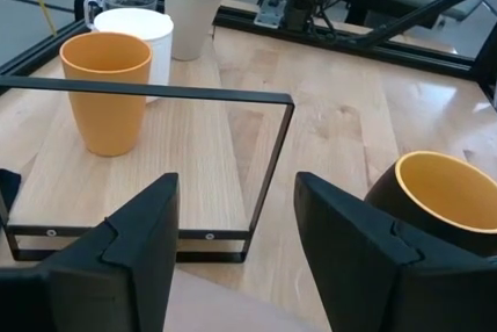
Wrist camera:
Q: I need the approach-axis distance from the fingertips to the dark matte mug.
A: 20.3 cm
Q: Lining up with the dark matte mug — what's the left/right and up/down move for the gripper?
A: right 20.0 cm; down 11.7 cm
